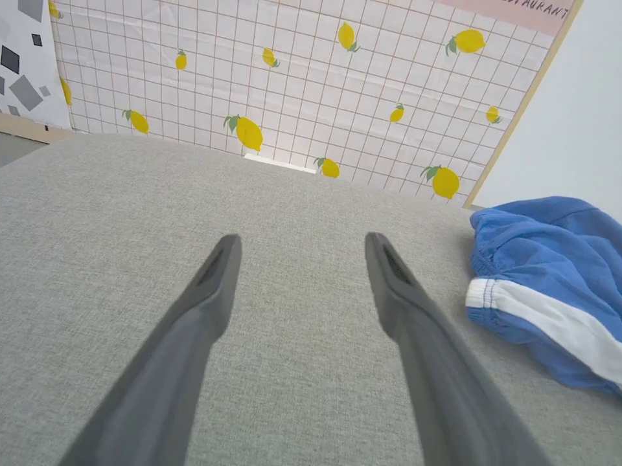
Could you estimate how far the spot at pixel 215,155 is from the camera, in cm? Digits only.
41.5
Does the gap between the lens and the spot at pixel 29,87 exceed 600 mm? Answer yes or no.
Yes
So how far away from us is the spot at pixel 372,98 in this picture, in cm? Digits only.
81.3
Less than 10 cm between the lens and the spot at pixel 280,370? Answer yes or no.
No
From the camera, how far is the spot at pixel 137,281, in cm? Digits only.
21.0
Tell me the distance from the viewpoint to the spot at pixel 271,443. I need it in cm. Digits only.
15.7
